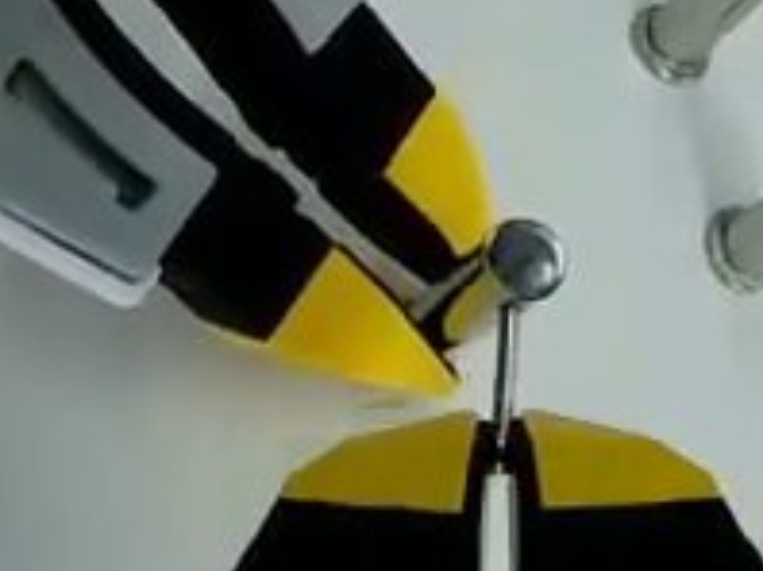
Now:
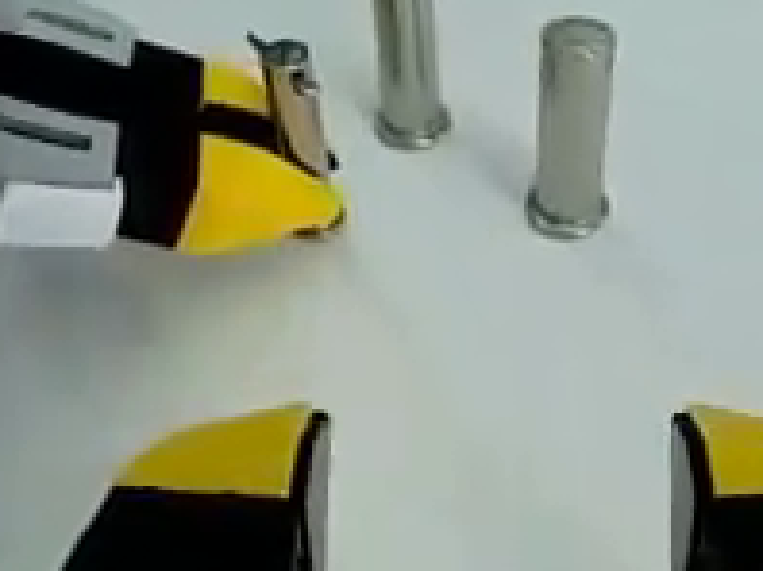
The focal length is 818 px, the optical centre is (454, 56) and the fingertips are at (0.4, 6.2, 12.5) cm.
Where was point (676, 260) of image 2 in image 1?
out of view
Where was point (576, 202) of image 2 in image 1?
[757, 261]
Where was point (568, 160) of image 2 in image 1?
out of view
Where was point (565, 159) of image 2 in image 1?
out of view
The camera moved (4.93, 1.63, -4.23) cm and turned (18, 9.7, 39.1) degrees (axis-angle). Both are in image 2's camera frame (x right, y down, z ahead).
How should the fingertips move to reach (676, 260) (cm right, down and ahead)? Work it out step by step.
Match in image 1: out of view, so can't triangulate
Depth ≈ 22.9 cm
Right of the camera ≈ 6.5 cm
Down from the camera ≈ 6.0 cm
From the fingertips = (right, down, depth) - fingertips = (6.5, 6.0, 22.9) - (0.4, 6.2, 12.5) = (6.1, -0.2, 10.4) cm
If I closed now, would that point be between the fingertips? no
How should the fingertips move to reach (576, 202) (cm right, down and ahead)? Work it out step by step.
Match in image 1: (757, 261)
Lens distortion: too large to triangulate
Depth ≈ 23.4 cm
Right of the camera = (x - centre x) * depth / focal length = (576 - 454) * 23.4 / 818 = 3.5 cm
Down from the camera = (y - centre y) * depth / focal length = (202 - 56) * 23.4 / 818 = 4.2 cm
From the fingertips = (right, down, depth) - fingertips = (3.5, 4.2, 23.4) - (0.4, 6.2, 12.5) = (3.1, -2.0, 10.9) cm
If I closed now, would that point be between the fingertips? no
